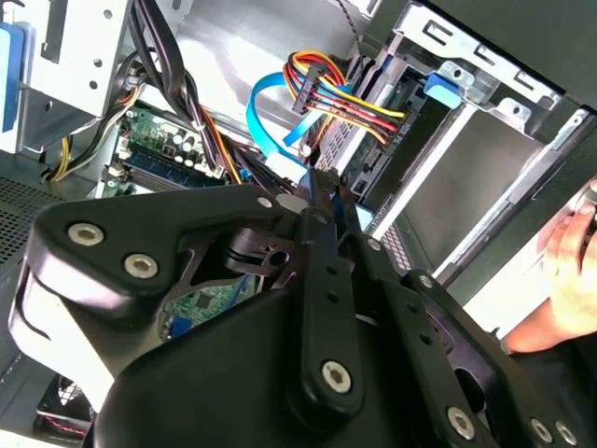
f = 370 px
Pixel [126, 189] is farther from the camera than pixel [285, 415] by 11 inches.
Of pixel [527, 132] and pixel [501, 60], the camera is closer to pixel [501, 60].
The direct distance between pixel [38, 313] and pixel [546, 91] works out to 8 inches.
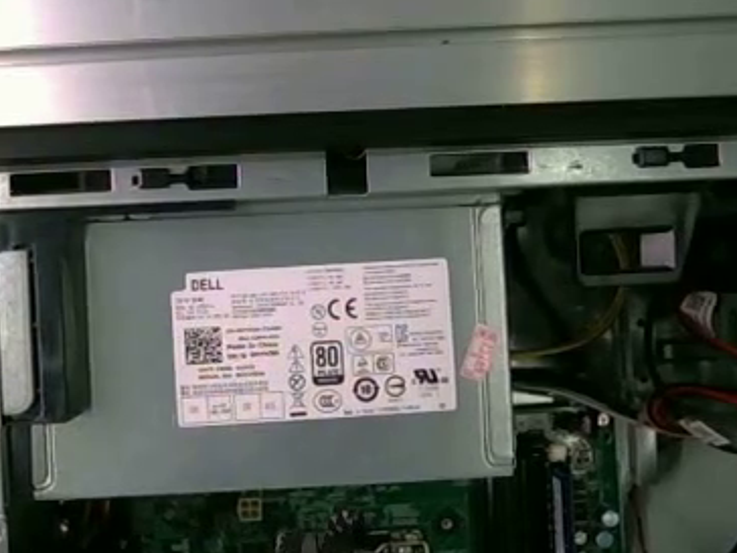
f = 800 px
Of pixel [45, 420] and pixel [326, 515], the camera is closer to pixel [45, 420].
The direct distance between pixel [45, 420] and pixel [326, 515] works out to 7 inches.
